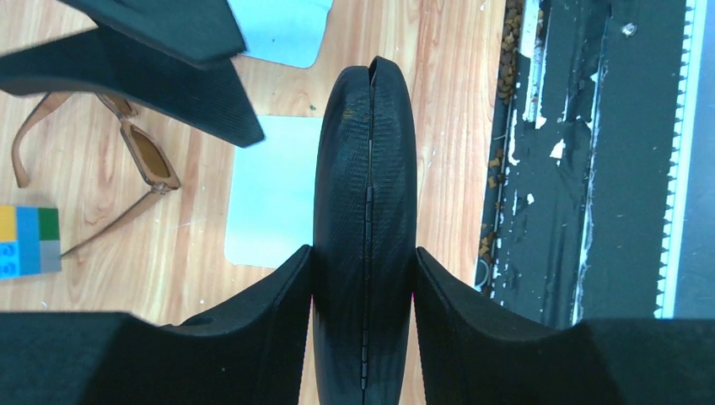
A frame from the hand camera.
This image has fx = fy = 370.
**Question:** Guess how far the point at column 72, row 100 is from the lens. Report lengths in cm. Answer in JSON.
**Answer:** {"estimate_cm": 36.8}

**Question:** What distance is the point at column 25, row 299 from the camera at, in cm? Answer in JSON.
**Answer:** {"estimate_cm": 36.5}

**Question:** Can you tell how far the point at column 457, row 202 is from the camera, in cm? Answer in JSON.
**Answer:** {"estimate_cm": 29.8}

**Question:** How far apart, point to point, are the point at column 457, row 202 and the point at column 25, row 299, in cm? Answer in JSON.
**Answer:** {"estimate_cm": 43.5}

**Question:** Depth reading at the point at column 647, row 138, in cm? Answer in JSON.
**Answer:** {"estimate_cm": 27.3}

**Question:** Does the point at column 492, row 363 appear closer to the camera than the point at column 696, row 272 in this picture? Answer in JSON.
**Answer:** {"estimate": true}

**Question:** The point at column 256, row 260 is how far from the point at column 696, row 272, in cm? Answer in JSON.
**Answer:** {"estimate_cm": 34.4}

